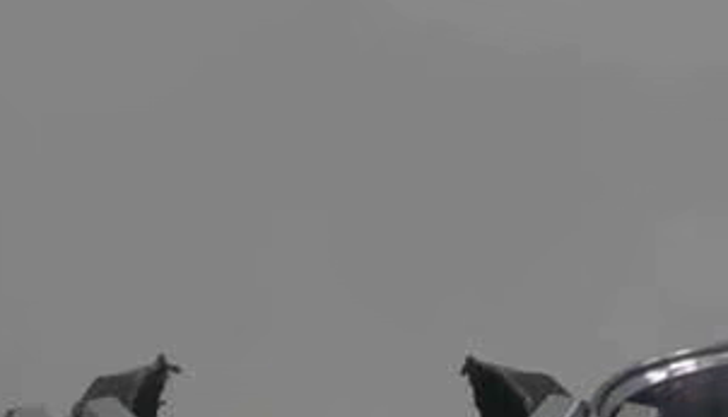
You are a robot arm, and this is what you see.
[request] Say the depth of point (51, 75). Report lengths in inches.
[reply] Maybe 23 in.
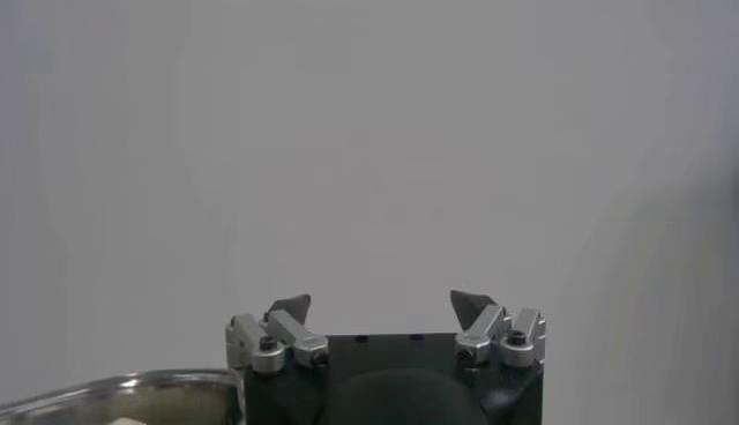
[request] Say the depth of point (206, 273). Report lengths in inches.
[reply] Maybe 23 in.
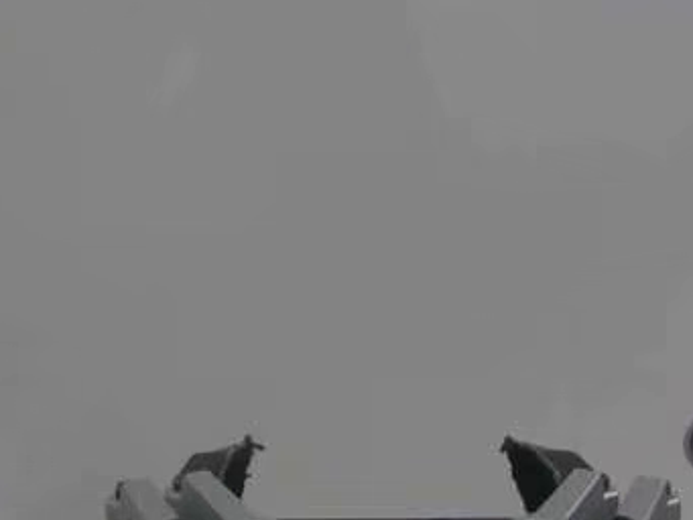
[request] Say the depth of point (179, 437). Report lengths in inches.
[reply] Maybe 25 in.
